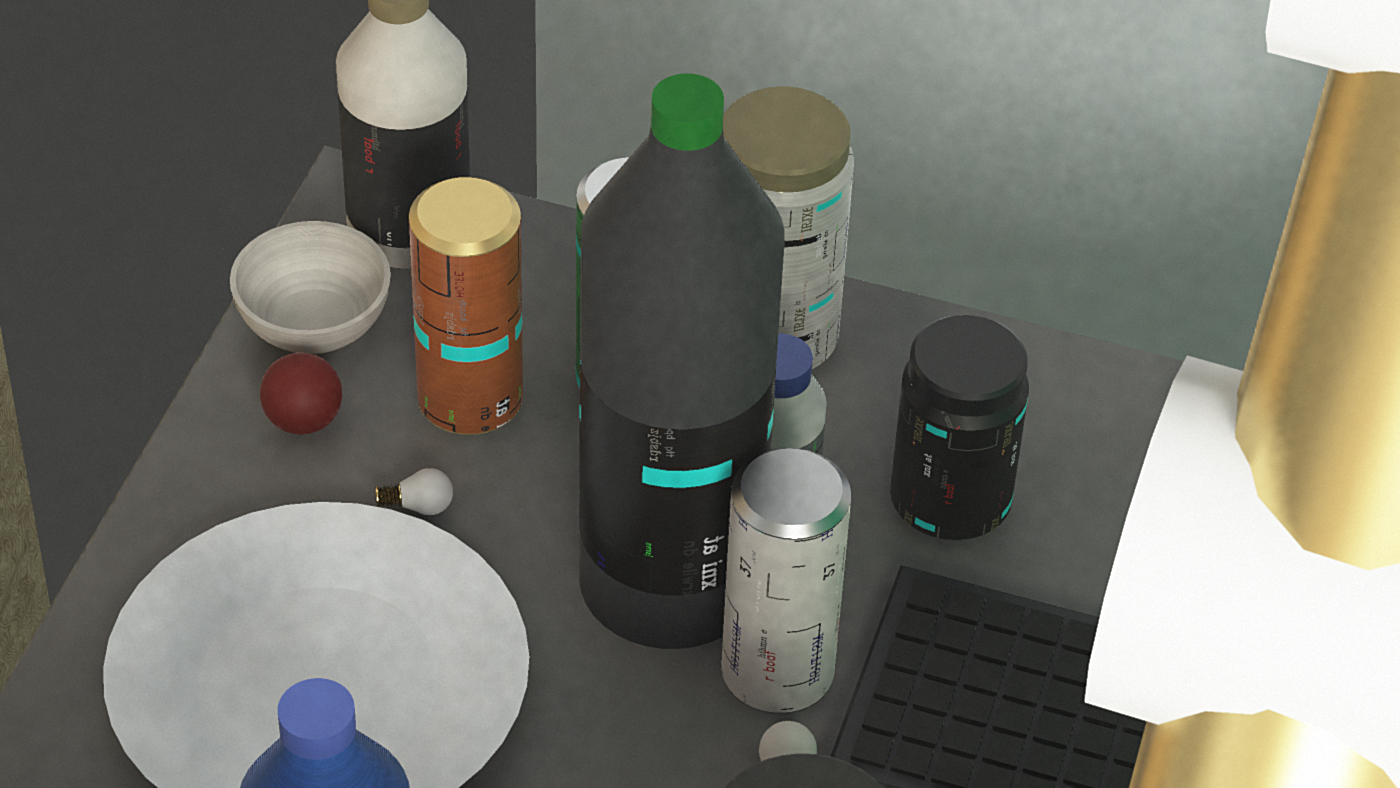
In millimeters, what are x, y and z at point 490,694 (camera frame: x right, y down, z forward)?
(-97, 139, 1540)

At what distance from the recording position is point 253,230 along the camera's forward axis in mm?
2944

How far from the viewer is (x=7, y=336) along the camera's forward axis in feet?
9.345

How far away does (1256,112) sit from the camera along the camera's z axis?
6.751ft

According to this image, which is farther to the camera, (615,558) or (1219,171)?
(1219,171)

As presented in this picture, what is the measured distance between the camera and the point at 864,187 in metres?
2.208

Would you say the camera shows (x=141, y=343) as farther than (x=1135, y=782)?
Yes

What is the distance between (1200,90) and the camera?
6.757ft

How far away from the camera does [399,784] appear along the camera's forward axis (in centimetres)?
134.2

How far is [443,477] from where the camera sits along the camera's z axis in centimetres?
162.0

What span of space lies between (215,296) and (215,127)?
0.215 metres

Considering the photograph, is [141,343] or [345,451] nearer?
[345,451]

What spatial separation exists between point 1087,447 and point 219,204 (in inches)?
56.96

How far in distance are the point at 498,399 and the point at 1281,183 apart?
0.655 m

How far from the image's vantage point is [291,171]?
2997mm

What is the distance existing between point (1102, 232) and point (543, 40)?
0.389 metres

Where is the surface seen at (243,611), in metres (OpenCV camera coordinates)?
(-0.216, 0.103, 1.581)

